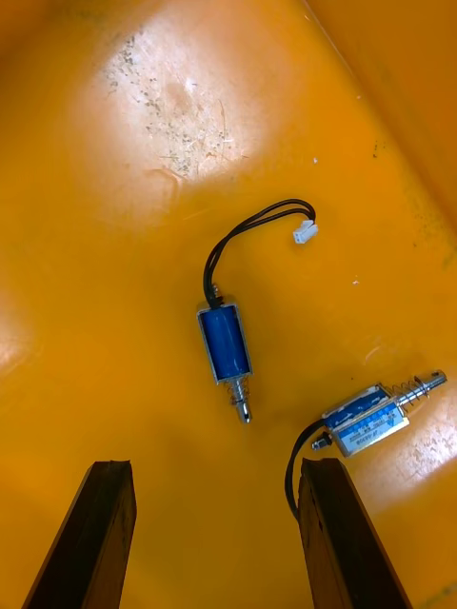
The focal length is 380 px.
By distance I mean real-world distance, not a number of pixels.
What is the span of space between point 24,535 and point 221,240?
0.528 ft

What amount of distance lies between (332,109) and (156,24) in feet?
0.228

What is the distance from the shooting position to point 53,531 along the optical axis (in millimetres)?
169

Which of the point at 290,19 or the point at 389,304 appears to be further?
the point at 389,304

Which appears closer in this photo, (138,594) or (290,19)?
(290,19)

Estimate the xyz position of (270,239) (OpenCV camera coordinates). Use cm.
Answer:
(2.0, -2.2, 14.6)

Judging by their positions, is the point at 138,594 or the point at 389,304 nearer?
the point at 389,304

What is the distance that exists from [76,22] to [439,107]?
125 millimetres

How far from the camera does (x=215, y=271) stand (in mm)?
148

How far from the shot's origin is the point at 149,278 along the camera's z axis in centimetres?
14.7

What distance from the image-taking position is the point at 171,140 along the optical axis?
0.137 meters

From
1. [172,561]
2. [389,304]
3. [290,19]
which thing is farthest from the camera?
[172,561]

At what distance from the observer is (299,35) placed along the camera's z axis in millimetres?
132

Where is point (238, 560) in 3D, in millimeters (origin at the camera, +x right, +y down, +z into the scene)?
(9, 126, 175)

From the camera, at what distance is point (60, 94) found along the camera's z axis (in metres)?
0.133

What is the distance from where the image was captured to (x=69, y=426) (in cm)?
15.9

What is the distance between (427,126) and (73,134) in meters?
0.124

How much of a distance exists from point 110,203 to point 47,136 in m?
0.033

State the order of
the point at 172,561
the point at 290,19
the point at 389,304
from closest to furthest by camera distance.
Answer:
the point at 290,19 < the point at 389,304 < the point at 172,561

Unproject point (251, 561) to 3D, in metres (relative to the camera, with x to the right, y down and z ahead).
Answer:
(0.015, 0.126, 0.175)

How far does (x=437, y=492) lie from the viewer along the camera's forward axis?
17.0cm

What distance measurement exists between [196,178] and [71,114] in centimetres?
5.0

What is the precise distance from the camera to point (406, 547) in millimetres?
175
